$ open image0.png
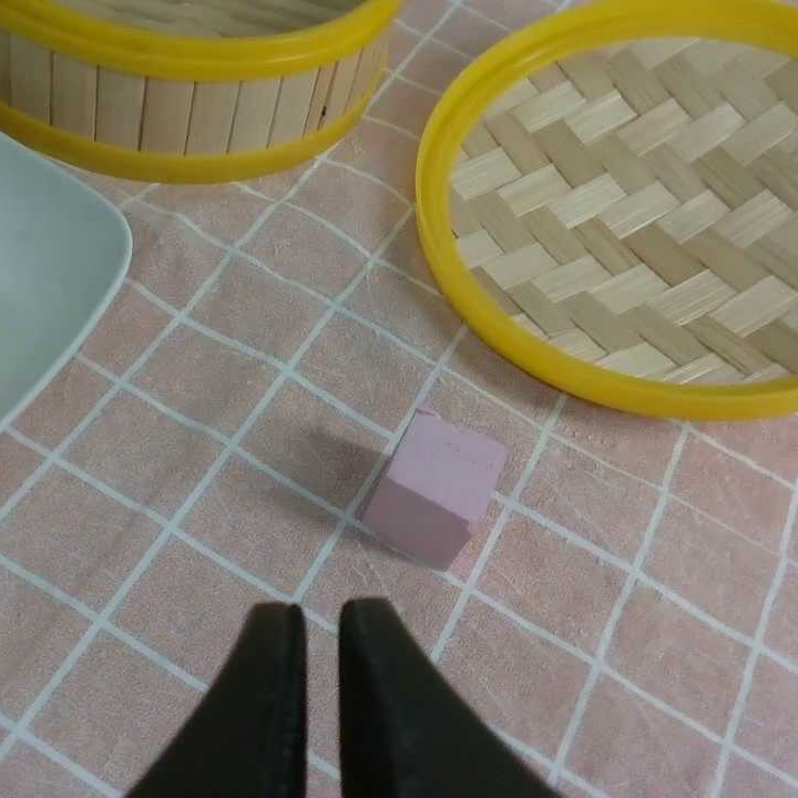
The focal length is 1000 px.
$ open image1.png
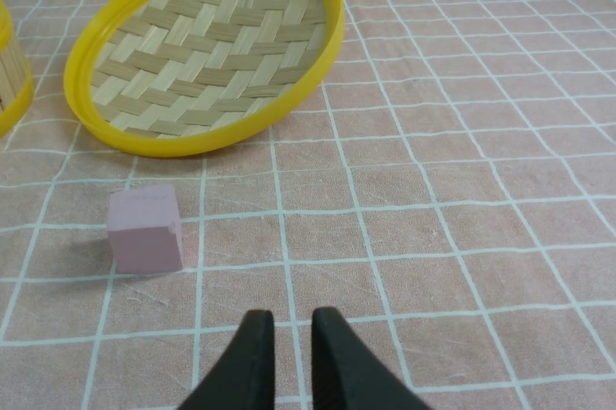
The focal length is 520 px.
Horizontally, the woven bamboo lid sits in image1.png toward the left.
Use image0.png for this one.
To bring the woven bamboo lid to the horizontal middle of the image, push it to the left.
